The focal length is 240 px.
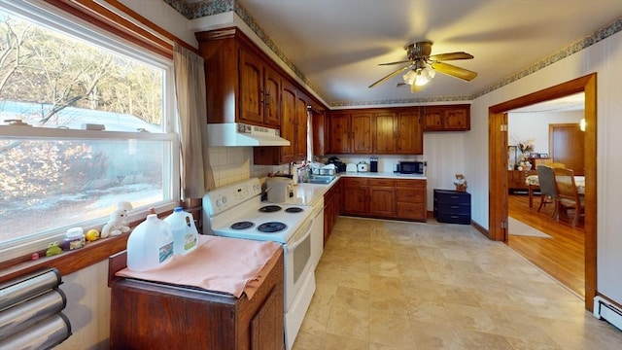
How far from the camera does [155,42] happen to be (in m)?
1.46

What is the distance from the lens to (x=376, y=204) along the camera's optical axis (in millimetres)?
4680

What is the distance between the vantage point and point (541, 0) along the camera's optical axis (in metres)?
1.63

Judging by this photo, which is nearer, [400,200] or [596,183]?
[596,183]

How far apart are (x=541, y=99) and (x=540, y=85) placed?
18 centimetres

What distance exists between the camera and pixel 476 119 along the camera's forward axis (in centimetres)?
415

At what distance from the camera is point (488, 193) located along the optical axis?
147 inches

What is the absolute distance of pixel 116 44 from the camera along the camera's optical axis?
130 cm

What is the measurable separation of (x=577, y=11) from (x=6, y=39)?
329 centimetres

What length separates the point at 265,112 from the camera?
2.17 m

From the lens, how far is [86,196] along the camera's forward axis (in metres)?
1.20

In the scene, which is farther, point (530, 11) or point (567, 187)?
point (567, 187)

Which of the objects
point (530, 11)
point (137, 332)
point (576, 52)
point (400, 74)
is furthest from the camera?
point (400, 74)

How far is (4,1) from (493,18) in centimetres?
276

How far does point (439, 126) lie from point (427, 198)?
1429mm

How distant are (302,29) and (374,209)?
3531 millimetres

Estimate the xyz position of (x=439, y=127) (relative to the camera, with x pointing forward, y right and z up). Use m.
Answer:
(4.56, 2.44, 0.89)

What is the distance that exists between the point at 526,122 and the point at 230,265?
355 inches

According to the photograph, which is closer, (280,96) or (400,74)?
(280,96)

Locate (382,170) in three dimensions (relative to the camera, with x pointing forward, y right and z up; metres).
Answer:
(5.25, 1.56, 0.10)

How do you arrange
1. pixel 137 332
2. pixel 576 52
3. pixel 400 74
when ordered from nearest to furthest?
pixel 137 332
pixel 576 52
pixel 400 74

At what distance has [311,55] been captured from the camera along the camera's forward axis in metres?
2.57

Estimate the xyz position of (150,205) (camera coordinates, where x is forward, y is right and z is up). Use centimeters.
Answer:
(149, -100, -19)
